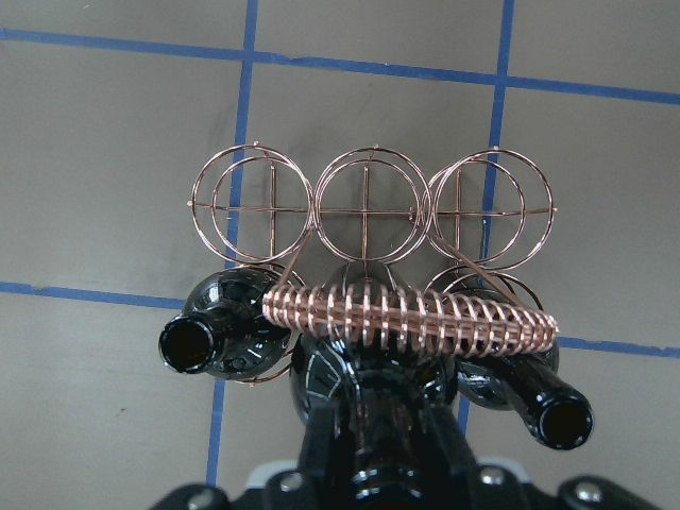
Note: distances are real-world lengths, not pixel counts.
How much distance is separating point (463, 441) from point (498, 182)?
37.3 cm

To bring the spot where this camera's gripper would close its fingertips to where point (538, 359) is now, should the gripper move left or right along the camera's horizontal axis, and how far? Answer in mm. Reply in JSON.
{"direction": "right", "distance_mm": 97}

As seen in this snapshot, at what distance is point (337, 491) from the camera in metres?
0.110

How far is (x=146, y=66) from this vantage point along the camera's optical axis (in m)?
0.460

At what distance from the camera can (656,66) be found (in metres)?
0.455

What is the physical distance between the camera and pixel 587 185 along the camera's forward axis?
462mm

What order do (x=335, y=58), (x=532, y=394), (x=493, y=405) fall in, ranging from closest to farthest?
(x=532, y=394), (x=493, y=405), (x=335, y=58)

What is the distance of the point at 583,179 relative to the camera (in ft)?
1.516

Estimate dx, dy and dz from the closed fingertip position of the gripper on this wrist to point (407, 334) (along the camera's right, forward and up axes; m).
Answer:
(0.011, 0.018, 0.030)

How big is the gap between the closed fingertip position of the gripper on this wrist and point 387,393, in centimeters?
1.4

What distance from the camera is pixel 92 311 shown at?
0.476 m

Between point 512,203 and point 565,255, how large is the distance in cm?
7.1

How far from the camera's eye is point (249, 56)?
0.458m

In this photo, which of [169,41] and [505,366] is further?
[169,41]

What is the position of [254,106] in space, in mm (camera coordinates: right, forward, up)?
(-86, 461, 136)

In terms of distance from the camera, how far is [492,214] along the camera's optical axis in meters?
0.463

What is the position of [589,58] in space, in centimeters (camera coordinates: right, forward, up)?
(22.6, 45.5, 17.9)

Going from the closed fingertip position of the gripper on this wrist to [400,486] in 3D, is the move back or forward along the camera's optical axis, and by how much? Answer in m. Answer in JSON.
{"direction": "back", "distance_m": 0.041}

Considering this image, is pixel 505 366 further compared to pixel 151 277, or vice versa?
pixel 151 277

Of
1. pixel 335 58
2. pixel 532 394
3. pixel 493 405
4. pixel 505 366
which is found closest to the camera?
pixel 532 394

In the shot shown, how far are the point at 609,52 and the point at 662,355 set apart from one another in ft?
0.959

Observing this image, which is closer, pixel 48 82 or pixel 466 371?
pixel 466 371

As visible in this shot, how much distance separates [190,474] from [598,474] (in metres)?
0.402

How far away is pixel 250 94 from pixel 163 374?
0.283m

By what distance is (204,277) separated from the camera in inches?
18.63

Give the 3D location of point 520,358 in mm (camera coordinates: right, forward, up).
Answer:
(97, 274, -60)

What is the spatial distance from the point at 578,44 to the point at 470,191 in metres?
0.168
